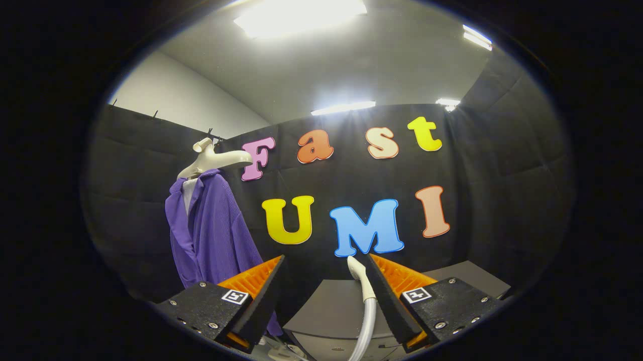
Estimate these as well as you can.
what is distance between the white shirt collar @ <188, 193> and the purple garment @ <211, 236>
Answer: 7.7 inches.
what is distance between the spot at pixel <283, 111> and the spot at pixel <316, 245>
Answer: 111.5 inches.
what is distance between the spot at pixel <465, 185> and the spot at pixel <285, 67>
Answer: 95.8 inches.
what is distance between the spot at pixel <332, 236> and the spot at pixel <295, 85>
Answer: 97.0 inches.
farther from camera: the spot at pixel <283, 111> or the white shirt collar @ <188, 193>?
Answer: The spot at pixel <283, 111>.
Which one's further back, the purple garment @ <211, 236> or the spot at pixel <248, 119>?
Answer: The spot at pixel <248, 119>.
